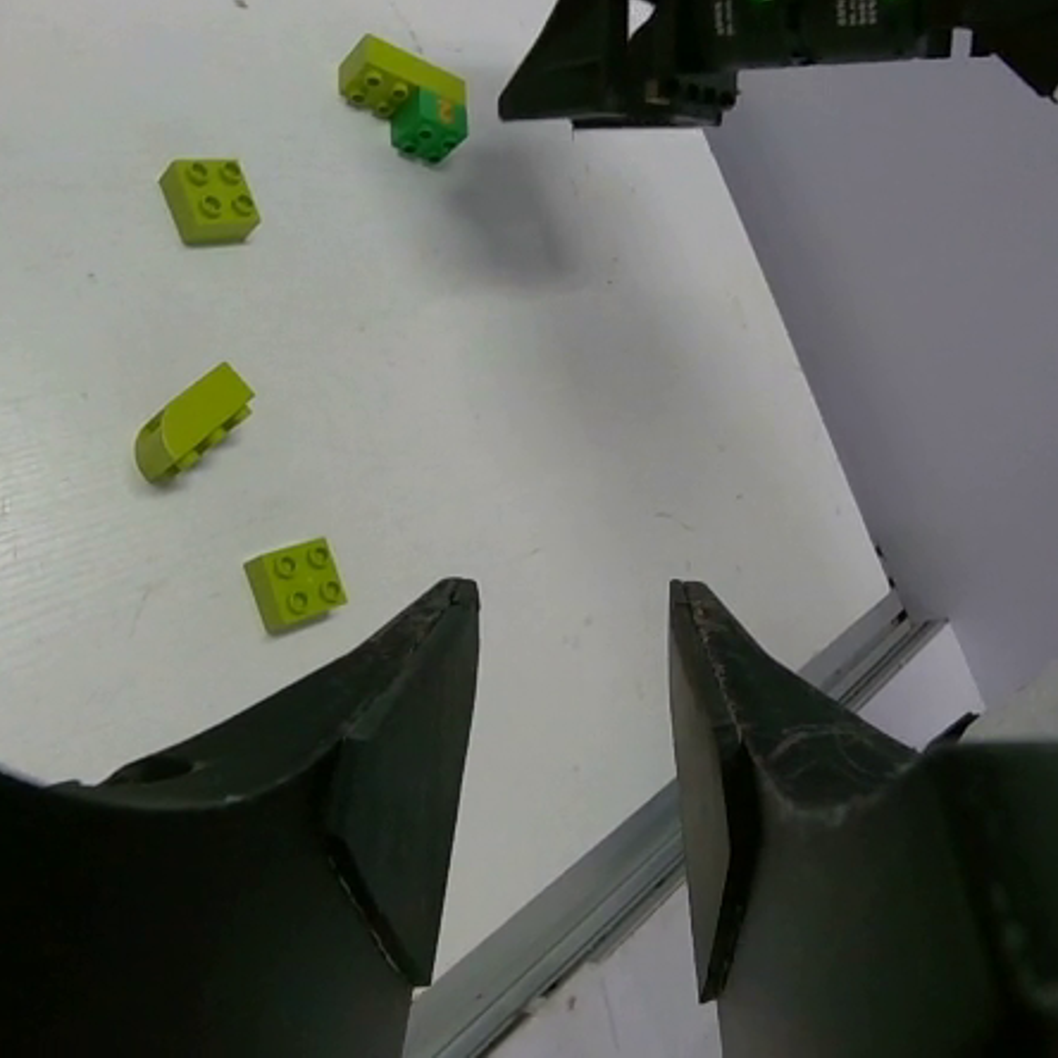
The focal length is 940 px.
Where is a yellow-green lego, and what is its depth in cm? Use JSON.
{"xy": [210, 408], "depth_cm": 38.2}
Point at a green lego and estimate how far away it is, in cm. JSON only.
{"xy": [206, 194], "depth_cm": 41.7}
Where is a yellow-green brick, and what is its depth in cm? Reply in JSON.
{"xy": [380, 75], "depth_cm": 49.9}
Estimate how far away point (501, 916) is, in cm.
44.8
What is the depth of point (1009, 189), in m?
0.692
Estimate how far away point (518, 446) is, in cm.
53.4
